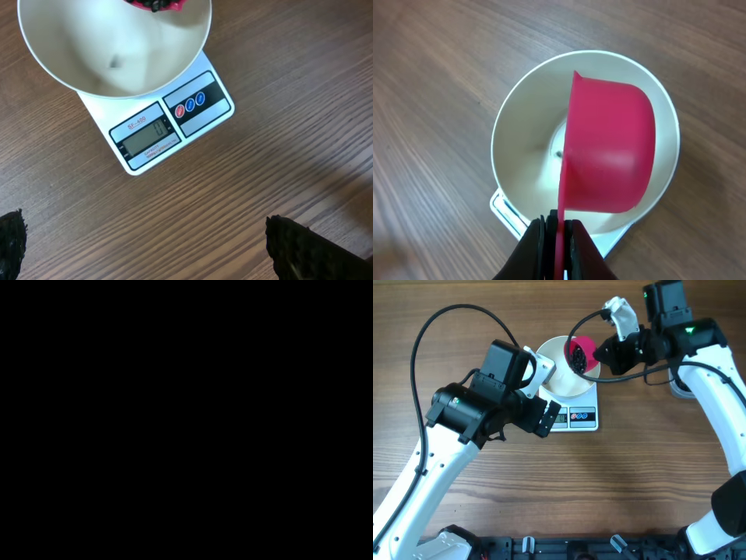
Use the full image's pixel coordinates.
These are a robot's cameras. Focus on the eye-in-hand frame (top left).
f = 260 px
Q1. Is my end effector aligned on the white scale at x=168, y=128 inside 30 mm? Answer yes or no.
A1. no

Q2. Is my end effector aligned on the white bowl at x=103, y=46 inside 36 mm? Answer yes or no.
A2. no

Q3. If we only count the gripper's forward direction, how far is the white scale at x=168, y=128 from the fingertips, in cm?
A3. 20.8 cm

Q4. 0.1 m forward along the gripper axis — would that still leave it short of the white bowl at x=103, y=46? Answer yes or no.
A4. yes

